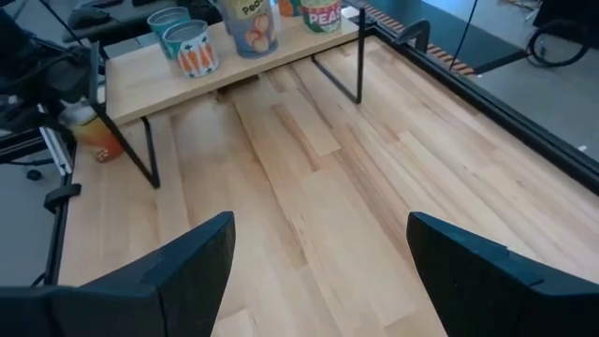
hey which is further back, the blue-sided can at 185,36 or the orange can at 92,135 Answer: the orange can
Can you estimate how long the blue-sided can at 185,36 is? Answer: 80 mm
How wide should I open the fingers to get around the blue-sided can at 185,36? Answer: 55 mm
